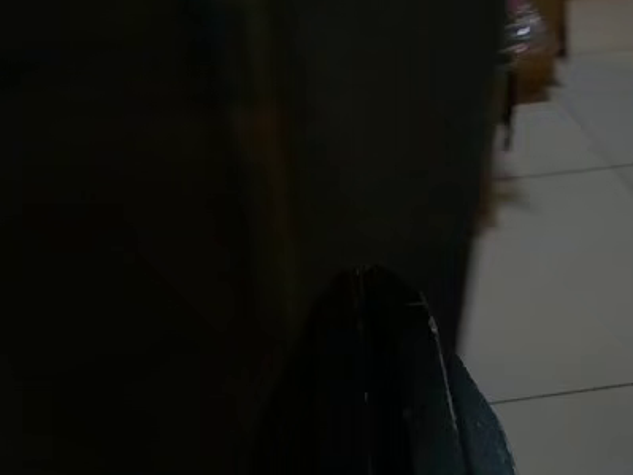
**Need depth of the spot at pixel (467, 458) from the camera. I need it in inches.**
2.6in.

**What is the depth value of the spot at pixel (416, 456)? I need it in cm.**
6.6cm.

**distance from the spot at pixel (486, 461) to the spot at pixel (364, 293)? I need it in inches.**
1.5in.

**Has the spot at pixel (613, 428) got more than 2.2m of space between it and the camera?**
Nope.

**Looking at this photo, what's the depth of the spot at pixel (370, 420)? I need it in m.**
0.072m.

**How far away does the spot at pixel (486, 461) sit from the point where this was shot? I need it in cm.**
7.0cm.

